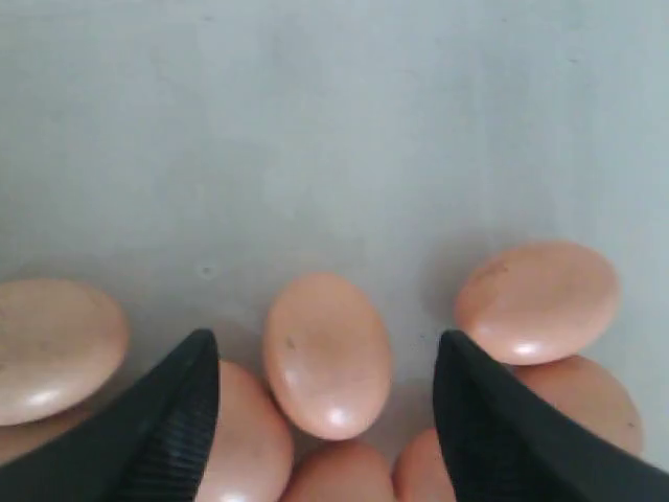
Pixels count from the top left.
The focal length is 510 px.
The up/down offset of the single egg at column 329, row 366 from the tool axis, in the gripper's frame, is 1.0in down.
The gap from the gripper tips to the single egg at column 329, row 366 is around 1.7in.
